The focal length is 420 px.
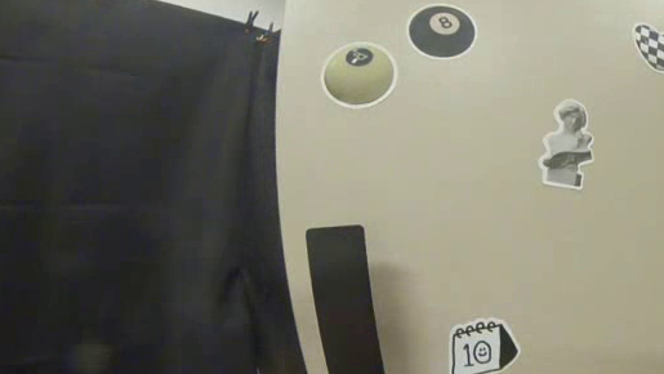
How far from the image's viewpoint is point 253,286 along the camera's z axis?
1090mm

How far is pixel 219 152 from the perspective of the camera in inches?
44.97

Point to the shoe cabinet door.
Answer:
(517, 236)

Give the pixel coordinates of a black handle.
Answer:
(343, 314)

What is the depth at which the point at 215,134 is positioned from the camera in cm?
114.7

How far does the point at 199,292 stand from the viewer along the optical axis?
3.294 feet

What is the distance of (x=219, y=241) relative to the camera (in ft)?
3.534
